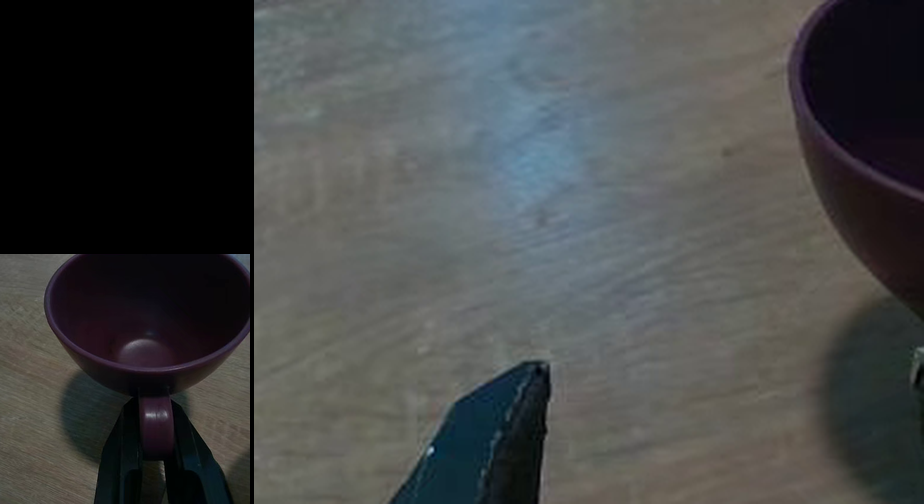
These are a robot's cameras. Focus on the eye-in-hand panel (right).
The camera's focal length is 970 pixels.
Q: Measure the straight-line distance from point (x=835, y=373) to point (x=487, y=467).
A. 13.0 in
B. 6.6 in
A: B
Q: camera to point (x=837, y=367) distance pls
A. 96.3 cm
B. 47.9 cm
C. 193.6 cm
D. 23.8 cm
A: D
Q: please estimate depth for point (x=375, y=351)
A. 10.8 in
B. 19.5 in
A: A
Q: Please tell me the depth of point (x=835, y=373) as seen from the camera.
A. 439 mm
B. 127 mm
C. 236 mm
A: C
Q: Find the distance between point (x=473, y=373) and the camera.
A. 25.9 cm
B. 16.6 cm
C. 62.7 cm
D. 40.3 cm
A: A
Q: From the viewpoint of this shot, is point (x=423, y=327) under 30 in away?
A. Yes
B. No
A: A
